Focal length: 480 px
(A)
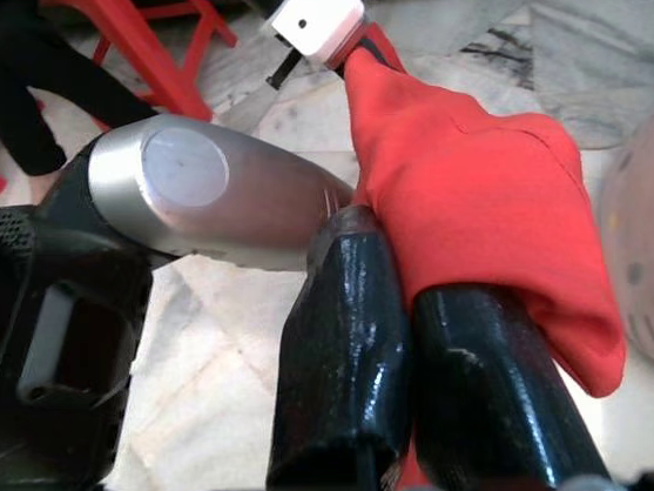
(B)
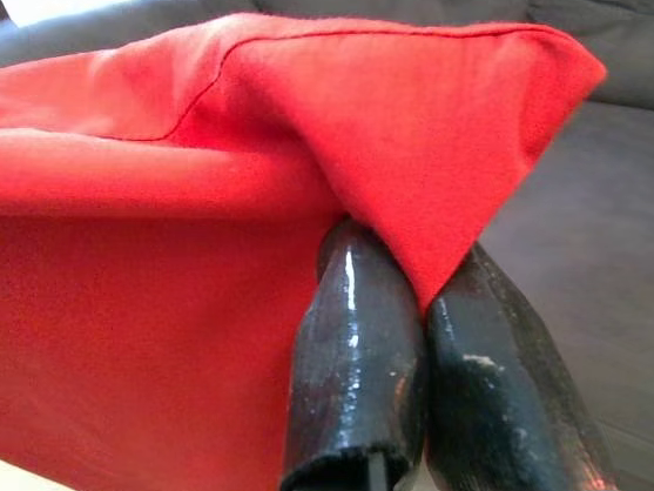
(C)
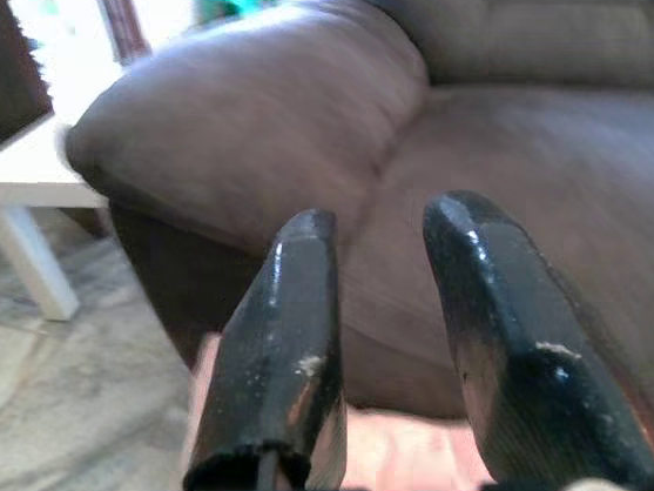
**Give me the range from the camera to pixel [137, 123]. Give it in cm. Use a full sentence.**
From the look of it, pixel [137, 123] is 37.4cm from the camera.

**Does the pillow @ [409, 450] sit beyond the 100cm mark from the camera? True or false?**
False.

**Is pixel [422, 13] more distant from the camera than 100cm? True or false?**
False.

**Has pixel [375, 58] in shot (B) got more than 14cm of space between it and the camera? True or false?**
False.

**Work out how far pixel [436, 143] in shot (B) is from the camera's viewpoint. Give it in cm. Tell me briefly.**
The depth of pixel [436, 143] in shot (B) is 6.3cm.

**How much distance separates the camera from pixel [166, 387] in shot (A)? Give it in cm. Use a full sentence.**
Pixel [166, 387] in shot (A) has a depth from the camera of 99.8cm.

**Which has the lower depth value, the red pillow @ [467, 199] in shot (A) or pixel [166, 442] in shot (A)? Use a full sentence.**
Of the red pillow @ [467, 199] in shot (A) and pixel [166, 442] in shot (A), the shallower in depth is the red pillow @ [467, 199] in shot (A).

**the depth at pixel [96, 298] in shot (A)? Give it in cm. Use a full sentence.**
The camera sees pixel [96, 298] in shot (A) at a depth of 23.4cm.

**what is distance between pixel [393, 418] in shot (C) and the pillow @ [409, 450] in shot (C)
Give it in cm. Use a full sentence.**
distance from pixel [393, 418] in shot (C) to the pillow @ [409, 450] in shot (C) is roughly 3.2cm

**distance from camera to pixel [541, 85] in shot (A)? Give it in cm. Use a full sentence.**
The estimated depth of pixel [541, 85] in shot (A) from the camera is 100.1cm.

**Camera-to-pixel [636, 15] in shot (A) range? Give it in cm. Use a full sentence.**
Seen from the camera, pixel [636, 15] in shot (A) lies at a depth of 100.3cm.

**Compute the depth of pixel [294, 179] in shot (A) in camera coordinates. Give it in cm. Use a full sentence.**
Along the camera's viewing axis, pixel [294, 179] in shot (A) is 34.1cm out.

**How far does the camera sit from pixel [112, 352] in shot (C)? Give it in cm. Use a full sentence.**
Looking through the camera, pixel [112, 352] in shot (C) is about 94.1cm away.

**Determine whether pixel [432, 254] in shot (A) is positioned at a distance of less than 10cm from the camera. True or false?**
True.

